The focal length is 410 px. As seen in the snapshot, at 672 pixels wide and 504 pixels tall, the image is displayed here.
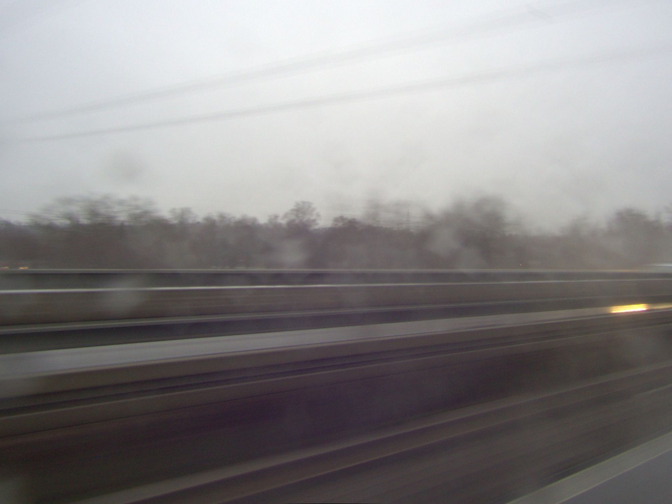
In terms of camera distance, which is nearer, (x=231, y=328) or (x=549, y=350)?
(x=231, y=328)

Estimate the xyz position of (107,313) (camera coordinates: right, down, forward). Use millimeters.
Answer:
(-1396, 359, 2520)

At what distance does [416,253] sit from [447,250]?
2.59 m

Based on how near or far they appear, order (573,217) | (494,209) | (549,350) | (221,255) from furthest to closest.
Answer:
1. (573,217)
2. (494,209)
3. (549,350)
4. (221,255)

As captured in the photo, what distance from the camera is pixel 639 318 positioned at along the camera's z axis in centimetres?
573

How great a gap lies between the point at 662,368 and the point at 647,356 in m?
0.21

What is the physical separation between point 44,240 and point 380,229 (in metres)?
22.6

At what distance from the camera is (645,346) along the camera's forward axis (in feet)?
20.0

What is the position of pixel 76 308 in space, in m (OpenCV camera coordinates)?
(-1.53, 0.32, 2.44)

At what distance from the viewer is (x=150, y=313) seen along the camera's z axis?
2.64 m

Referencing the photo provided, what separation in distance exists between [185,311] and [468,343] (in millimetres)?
2603

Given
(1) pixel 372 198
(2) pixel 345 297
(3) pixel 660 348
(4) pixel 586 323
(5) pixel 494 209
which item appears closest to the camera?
(2) pixel 345 297

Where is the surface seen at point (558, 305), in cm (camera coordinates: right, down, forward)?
(386, 89, 717)

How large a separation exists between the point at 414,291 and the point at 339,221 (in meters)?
25.0

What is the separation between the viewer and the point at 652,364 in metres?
5.60

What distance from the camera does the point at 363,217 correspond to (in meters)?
27.5

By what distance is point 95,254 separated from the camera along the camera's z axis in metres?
3.58

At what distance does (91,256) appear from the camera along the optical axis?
3.58m

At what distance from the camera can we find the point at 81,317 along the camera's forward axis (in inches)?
96.3

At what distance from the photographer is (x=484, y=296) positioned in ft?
14.3

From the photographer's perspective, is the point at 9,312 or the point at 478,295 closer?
the point at 9,312

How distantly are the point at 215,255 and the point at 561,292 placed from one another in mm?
4190
